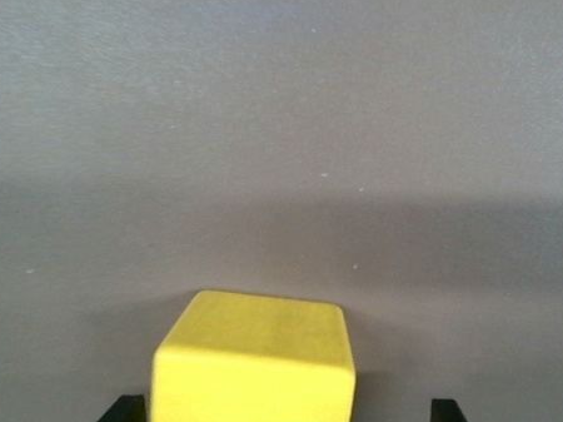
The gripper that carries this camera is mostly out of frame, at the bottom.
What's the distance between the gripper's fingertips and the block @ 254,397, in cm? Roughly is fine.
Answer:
Around 5 cm.
